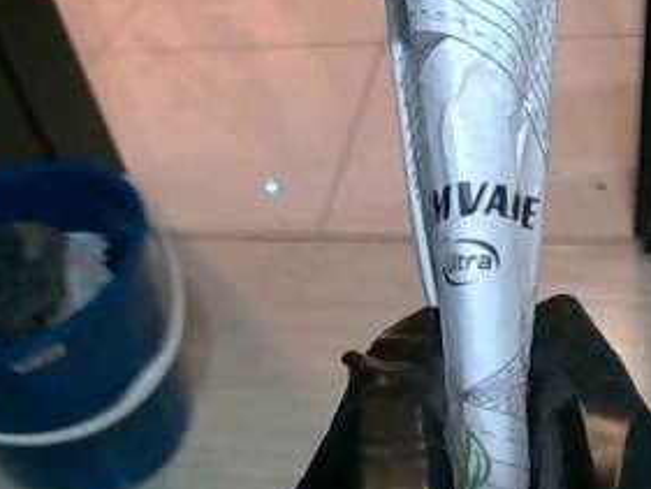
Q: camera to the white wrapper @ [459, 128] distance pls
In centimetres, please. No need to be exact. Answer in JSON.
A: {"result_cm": 8}
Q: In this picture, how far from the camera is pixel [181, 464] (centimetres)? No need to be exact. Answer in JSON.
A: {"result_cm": 105}
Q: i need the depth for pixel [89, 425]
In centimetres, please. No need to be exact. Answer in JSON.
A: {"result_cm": 91}
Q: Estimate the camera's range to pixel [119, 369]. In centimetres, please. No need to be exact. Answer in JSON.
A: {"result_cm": 91}
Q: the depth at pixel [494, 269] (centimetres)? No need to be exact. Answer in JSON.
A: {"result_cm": 8}
